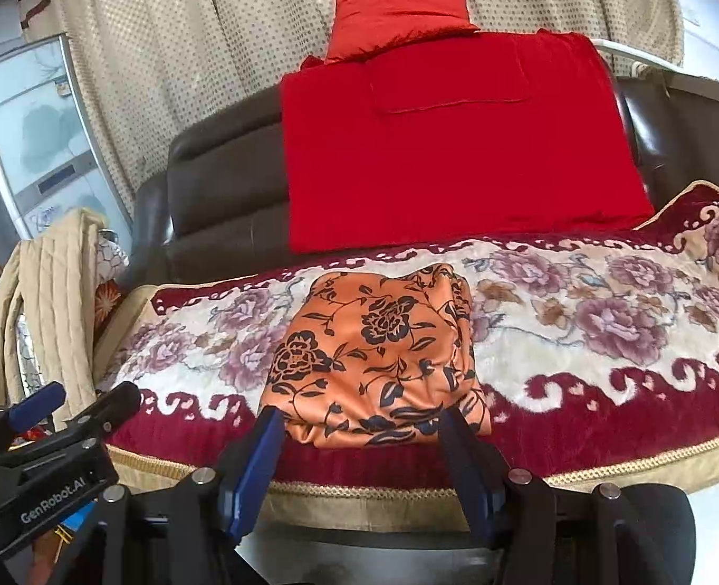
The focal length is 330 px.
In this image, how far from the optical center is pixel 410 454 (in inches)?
11.32

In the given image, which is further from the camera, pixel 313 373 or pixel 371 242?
pixel 371 242

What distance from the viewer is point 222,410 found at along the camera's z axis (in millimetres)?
394

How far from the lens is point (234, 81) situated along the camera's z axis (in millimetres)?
821

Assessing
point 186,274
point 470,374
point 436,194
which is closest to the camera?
point 470,374

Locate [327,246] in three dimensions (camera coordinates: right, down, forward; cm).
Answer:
(-7.1, -10.3, 72.2)

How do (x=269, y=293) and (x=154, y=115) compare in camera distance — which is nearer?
(x=269, y=293)

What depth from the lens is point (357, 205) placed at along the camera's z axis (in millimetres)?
704

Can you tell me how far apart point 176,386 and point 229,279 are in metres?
0.397

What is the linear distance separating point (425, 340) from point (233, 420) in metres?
0.268

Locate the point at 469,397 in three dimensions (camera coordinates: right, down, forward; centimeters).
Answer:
(9.7, 9.0, 26.1)

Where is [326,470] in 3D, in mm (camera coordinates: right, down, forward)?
(-35, 186, 303)

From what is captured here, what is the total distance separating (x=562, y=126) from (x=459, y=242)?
1.197ft

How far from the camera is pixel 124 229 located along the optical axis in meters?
1.084

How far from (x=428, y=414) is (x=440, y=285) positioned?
15.7 cm

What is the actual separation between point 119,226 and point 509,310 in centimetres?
140.1

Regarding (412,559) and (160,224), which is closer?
(412,559)

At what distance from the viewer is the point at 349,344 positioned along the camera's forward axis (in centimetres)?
34.6

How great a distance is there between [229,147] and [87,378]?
69.2 centimetres

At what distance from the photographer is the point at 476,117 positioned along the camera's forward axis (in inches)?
24.07

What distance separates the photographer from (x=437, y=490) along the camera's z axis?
0.264 metres

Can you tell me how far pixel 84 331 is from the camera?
0.488 meters

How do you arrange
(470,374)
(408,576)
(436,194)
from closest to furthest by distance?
1. (470,374)
2. (408,576)
3. (436,194)
